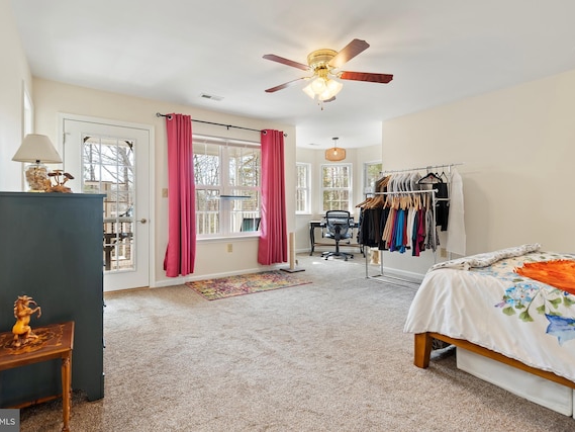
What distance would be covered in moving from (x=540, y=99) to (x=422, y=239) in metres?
1.96

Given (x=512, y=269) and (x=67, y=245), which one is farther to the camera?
(x=512, y=269)

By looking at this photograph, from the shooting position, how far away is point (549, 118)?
3.54 meters

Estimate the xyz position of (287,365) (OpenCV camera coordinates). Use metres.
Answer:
(0.00, 1.03, 2.15)

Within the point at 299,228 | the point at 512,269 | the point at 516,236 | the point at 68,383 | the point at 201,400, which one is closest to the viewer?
the point at 68,383

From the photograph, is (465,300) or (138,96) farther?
(138,96)

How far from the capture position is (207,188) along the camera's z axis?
4719 millimetres

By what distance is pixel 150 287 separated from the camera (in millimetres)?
4079

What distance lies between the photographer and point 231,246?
16.0ft

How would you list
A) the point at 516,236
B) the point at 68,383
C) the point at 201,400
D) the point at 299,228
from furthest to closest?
the point at 299,228, the point at 516,236, the point at 201,400, the point at 68,383

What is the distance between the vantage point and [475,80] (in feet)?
11.7

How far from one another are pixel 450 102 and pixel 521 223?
1786mm

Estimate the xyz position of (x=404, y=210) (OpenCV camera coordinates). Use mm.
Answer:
(1498, -65, 4086)

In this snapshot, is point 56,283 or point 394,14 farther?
point 394,14

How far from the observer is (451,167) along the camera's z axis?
4267 mm

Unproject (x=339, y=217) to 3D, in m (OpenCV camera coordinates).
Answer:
(1.15, 0.02, 7.09)

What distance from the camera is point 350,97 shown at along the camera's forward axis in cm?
407

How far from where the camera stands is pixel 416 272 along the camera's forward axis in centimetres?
477

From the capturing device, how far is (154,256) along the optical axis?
4109 mm

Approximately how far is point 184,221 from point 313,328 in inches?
91.0

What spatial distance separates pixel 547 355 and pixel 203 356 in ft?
6.71

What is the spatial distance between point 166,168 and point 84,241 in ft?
8.87

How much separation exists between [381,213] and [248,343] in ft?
8.66
